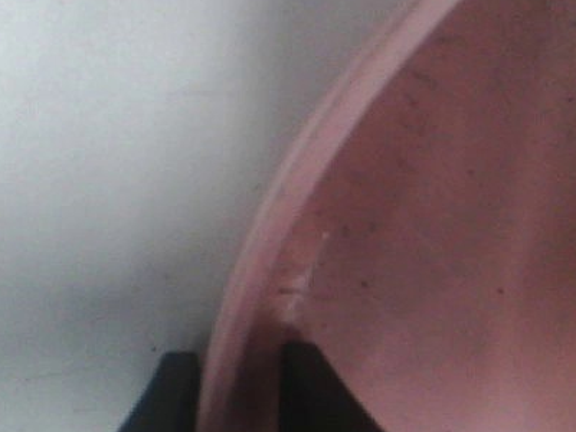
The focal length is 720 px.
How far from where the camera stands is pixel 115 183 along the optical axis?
10.8 centimetres

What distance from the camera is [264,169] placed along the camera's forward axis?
4.44 inches

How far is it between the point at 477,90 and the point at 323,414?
0.050 meters

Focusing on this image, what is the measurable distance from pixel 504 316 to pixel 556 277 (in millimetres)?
10

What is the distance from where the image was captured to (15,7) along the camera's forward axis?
0.096 meters

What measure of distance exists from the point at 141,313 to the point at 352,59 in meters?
0.052

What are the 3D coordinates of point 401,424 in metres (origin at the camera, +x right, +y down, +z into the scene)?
(0.019, 0.035, 0.122)

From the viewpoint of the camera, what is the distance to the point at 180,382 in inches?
4.02

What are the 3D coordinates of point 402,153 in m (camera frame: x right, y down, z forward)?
(0.016, -0.009, 0.105)

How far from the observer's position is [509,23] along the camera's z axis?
10.2 centimetres

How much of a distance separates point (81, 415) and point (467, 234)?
0.070m

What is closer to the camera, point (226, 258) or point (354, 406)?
point (354, 406)

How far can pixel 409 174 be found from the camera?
10.6cm

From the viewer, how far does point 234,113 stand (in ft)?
0.356

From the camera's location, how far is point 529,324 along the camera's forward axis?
0.121 meters

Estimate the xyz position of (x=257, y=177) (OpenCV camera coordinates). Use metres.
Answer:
(-0.005, -0.006, 0.113)

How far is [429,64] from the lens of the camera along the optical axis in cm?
10.1

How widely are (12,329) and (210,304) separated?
32 mm
